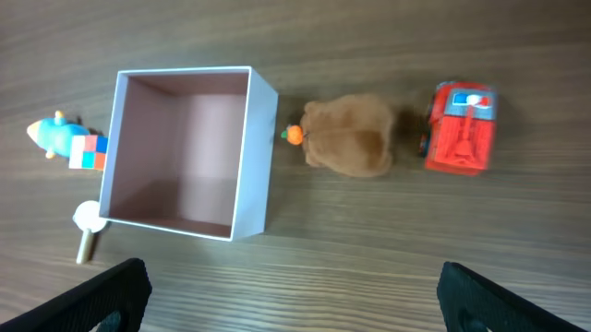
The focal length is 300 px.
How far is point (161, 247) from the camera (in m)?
0.442
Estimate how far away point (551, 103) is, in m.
0.328
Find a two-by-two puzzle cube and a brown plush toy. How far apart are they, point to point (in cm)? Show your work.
Two-by-two puzzle cube: at (89, 144), depth: about 44.2 cm
Brown plush toy: at (343, 129), depth: about 30.9 cm
Offset in the image plane: about 35.6 cm
Depth offset = 44.2 - 30.9 = 13.3 cm
Straight-line distance = sqrt(offset in the image plane^2 + depth offset^2) = sqrt(35.6^2 + 13.3^2) = 38.0 cm
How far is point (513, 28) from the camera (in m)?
0.348
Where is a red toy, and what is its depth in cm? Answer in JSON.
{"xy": [458, 139], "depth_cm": 28.7}
